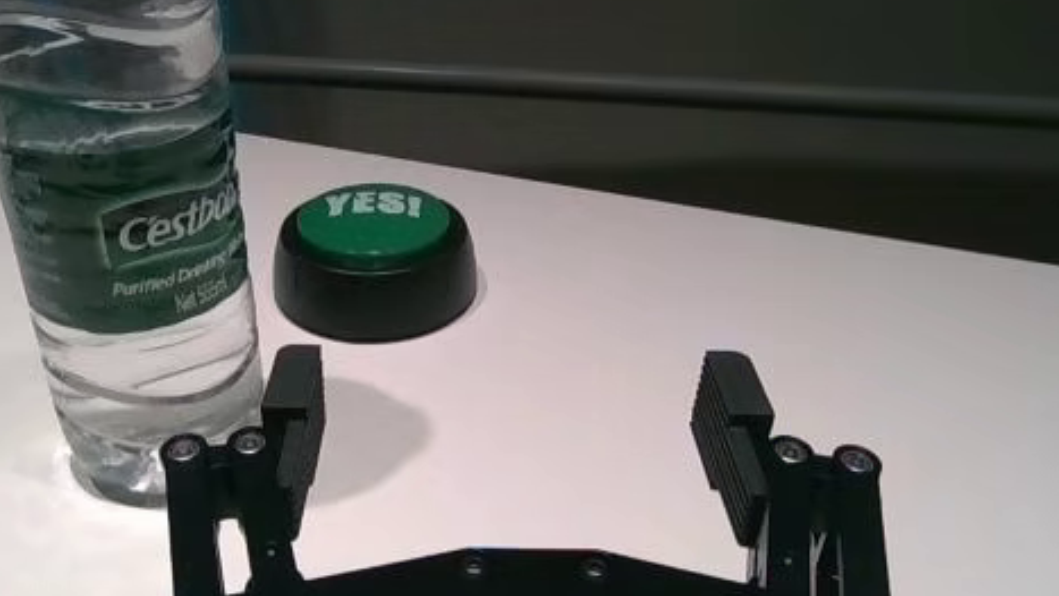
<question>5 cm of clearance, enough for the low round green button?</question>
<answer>no</answer>
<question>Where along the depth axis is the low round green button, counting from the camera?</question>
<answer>Depth: 34.4 cm.</answer>
